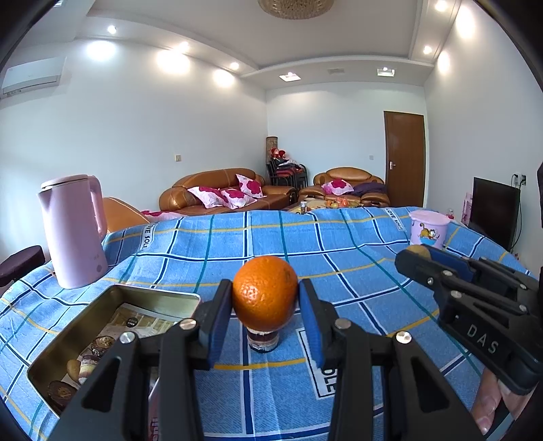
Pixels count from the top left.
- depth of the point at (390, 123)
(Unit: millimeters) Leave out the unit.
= 3210
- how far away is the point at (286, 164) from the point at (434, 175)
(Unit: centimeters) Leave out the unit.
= 305.6
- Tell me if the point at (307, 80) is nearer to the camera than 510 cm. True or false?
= True
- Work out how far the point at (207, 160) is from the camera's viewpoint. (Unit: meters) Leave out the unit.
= 3.010
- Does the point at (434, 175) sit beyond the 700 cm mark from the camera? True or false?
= False
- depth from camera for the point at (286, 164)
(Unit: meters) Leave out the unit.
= 3.928
